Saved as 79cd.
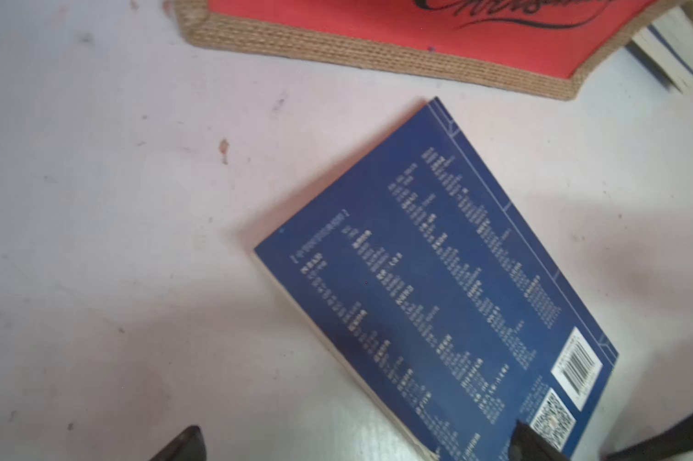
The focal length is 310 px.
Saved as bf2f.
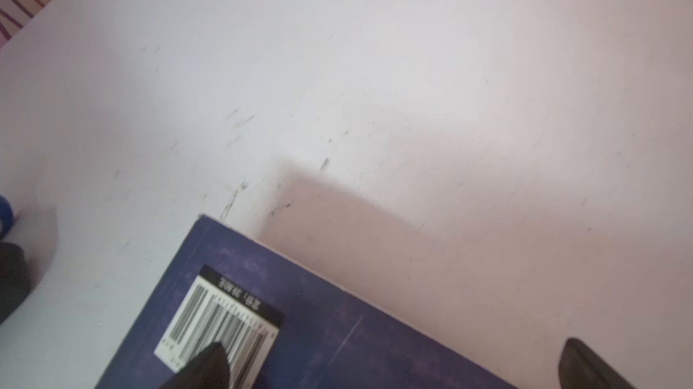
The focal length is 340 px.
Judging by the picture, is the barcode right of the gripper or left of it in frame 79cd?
right

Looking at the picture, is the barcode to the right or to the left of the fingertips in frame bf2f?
left

